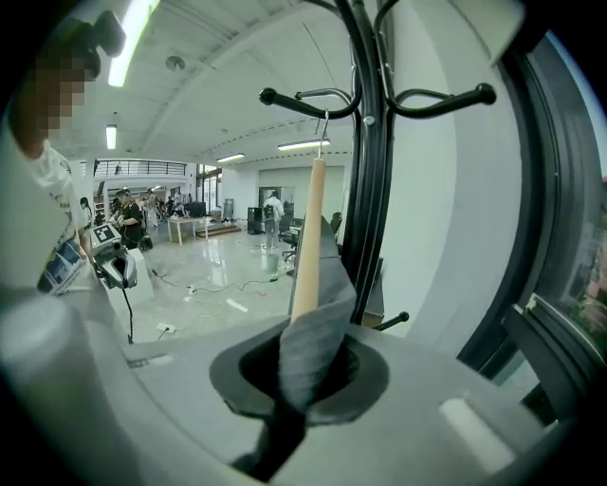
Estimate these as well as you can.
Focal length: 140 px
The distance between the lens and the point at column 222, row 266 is 2.47 metres.
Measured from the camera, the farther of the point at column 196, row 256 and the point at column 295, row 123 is the point at column 196, row 256.
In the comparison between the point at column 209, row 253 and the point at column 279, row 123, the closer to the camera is the point at column 279, row 123.
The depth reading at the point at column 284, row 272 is 2.49 metres.
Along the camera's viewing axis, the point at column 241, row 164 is 4.69 metres out.
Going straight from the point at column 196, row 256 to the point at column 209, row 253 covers 0.29 metres.
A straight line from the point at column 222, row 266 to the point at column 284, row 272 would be 1.19 metres long.
